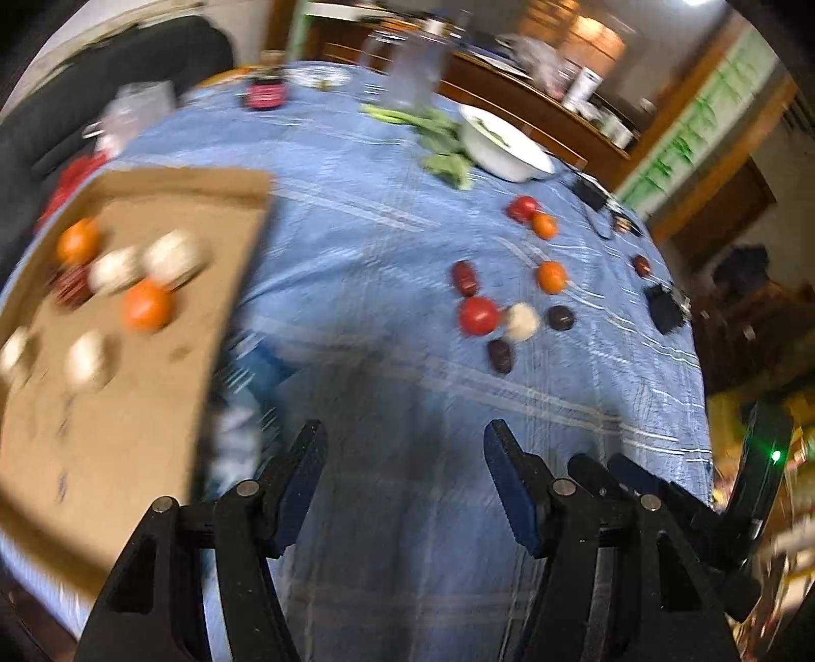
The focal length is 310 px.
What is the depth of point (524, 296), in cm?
27.8
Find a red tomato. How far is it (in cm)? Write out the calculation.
Position in the image: (479, 315)
Opposite edges: (479, 296), (479, 335)
Size in the image = 335 - 296 = 39 px
Actual size ≈ 2.8 cm
Distance from the camera = focal length * actual size / size in the image = 310 * 2.8 / 39 = 22.3 cm
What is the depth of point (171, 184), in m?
0.184
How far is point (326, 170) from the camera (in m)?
0.270
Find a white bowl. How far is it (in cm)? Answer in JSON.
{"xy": [519, 159], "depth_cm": 31.9}
